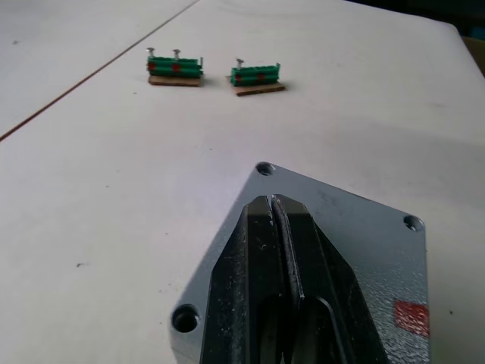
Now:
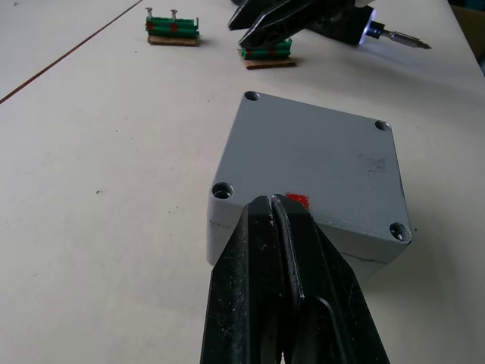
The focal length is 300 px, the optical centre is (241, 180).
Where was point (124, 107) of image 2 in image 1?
[118, 157]
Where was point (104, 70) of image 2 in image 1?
[101, 114]
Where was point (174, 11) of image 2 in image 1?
[177, 51]
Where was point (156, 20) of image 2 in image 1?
[158, 60]
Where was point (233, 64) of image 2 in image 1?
[238, 106]
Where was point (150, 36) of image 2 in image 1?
[151, 76]
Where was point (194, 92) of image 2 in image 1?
[195, 139]
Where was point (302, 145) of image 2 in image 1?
hidden
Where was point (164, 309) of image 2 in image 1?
out of view
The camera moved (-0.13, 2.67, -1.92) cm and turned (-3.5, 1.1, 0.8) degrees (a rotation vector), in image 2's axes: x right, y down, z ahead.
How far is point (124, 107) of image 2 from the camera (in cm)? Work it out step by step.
Match in image 1: (118, 157)
Lens distortion: small
With the camera's turn undone = (118, 157) rotated by (3.5, -1.1, -0.8) degrees = (110, 140)
Parallax in y = 140 − 107 = 33 px
Pixels from centre = 140 − 180 = -40 px
Depth = (focal length × move down − pixels from centre × move ahead) ÷ parallax = (300 × 2.67 − (-40) × (-1.92)) ÷ 33 = (801 − 76.8) ÷ 33 = 724.2 ÷ 33 = 21.9 cm
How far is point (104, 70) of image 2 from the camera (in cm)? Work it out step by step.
Match in image 1: (101, 114)
Lens distortion: small
With the camera's turn undone = (101, 114) rotated by (3.5, -1.1, -0.8) degrees = (91, 96)
Parallax in y = 96 − 70 = 26 px
Pixels from centre = 96 − 180 = -84 px
Depth = (focal length × move down − pixels from centre × move ahead) ÷ parallax = (300 × 2.67 − (-84) × (-1.92)) ÷ 26 = (801 − 161.28) ÷ 26 = 639.72 ÷ 26 = 24.6 cm
